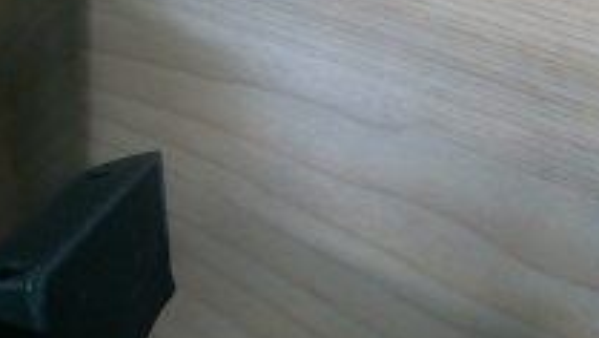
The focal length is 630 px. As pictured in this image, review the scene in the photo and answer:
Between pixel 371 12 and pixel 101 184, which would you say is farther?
pixel 371 12

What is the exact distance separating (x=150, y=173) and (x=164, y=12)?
95 millimetres

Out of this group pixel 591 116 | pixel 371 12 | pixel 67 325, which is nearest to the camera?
pixel 67 325

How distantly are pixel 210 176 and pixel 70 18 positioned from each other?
2.69 inches

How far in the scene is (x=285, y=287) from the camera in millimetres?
141

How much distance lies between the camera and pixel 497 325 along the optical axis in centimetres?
12.8

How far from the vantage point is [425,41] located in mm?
155

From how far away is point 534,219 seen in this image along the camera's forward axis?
13.3 centimetres

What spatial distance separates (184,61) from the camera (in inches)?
6.63

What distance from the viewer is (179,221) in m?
0.152

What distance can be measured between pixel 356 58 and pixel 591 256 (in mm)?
73

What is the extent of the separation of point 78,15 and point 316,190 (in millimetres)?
90

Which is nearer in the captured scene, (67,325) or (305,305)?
(67,325)

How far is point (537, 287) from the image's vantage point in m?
0.129

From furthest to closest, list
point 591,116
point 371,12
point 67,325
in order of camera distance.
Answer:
1. point 371,12
2. point 591,116
3. point 67,325

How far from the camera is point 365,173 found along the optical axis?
0.479 feet

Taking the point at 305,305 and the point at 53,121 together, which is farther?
the point at 53,121

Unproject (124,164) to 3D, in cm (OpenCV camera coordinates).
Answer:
(-2.5, -0.1, 9.3)

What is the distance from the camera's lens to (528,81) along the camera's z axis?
0.474 ft

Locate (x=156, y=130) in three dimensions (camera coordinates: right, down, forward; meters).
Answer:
(-0.036, -0.010, 0.163)

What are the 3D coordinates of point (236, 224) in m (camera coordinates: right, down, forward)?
(-0.014, 0.013, 0.149)

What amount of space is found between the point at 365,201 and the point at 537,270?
0.041 metres

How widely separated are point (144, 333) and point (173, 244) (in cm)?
6.0
